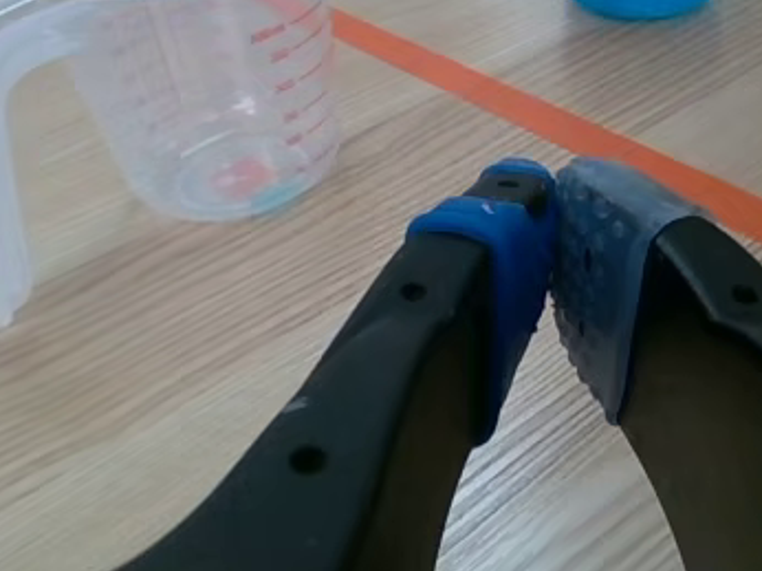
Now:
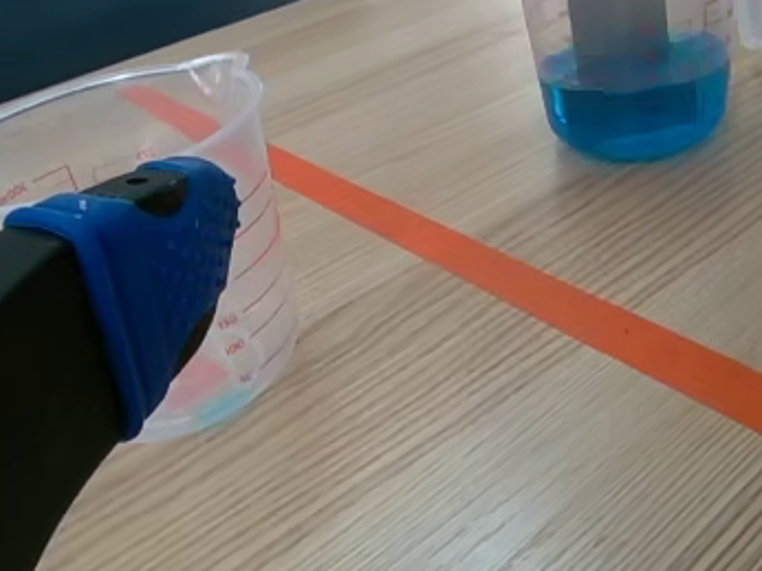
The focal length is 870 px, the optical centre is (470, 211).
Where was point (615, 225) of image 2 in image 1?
[618, 72]
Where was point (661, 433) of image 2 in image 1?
hidden
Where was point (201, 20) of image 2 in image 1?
out of view
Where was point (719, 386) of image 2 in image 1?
[703, 196]
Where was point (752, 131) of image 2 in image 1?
[743, 0]
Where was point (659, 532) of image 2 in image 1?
hidden
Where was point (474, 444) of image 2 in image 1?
hidden
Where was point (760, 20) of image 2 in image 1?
out of view
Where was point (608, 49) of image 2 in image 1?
out of view
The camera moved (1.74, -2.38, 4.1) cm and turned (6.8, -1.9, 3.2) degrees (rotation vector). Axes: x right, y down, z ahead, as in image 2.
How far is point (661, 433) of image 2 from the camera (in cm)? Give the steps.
Match in image 1: hidden, so can't triangulate
Depth by eye ≈ 22.0 cm
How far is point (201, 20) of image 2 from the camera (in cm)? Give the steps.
Match in image 1: out of view, so can't triangulate
Depth by eye ≈ 68.9 cm
